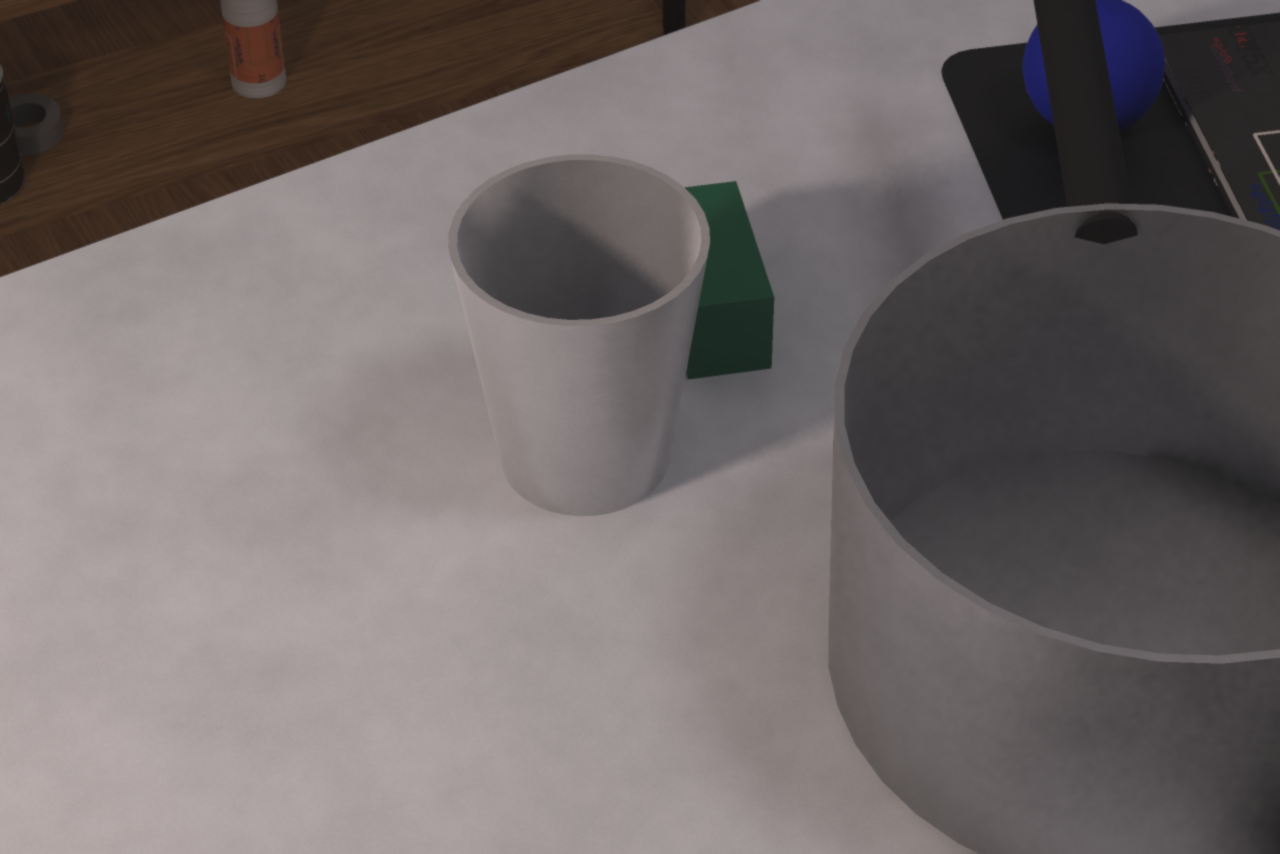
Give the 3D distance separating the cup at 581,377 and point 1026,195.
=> 26.4 centimeters.
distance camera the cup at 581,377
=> 90.9 centimeters.
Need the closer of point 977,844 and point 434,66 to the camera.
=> Point 977,844.
